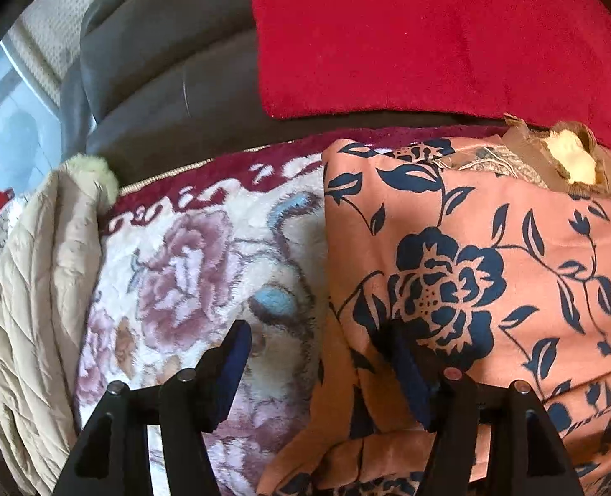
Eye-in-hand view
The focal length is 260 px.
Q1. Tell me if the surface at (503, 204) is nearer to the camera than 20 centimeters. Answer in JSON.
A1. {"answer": true}

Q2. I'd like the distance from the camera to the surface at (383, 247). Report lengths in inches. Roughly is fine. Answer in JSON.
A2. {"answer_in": 5}

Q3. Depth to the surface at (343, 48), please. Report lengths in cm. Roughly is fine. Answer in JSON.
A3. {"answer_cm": 21}

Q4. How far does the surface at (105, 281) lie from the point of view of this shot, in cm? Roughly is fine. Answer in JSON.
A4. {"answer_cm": 25}

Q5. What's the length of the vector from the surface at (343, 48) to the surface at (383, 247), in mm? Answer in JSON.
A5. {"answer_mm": 230}

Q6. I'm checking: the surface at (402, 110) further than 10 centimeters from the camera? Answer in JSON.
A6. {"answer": true}

